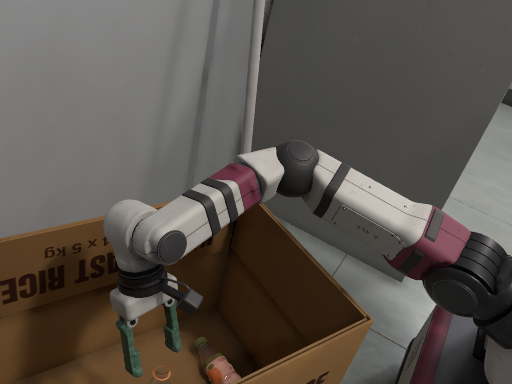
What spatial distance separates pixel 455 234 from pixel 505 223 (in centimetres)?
124.2

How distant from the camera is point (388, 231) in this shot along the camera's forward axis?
679mm

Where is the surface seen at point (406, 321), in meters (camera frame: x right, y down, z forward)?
(0.386, 0.332, 1.253)

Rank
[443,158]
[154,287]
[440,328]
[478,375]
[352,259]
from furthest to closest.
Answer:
[352,259], [443,158], [440,328], [478,375], [154,287]

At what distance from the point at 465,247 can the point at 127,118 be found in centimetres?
62.5

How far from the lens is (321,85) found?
1239 mm

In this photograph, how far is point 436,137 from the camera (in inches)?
45.32

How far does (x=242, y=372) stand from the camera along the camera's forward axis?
1.02m

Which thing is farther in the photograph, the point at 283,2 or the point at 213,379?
the point at 283,2

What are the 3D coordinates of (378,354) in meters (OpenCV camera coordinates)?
(0.287, 0.381, 1.147)

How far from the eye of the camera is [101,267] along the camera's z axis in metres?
0.85

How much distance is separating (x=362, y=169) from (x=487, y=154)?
3.954ft

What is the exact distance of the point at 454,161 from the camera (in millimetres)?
1154

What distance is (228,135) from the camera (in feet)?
4.48

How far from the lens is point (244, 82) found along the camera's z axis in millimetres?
1300

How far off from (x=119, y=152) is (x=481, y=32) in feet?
2.55

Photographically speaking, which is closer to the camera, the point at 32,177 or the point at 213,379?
the point at 32,177

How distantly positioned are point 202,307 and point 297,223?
457 millimetres

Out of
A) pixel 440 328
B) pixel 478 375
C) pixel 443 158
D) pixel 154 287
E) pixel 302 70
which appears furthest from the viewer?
pixel 302 70

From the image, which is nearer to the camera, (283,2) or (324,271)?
(324,271)

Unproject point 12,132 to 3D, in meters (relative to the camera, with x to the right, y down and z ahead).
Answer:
(-0.349, -0.085, 0.700)

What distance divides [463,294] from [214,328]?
60.6 centimetres

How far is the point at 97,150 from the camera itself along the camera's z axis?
88.7cm
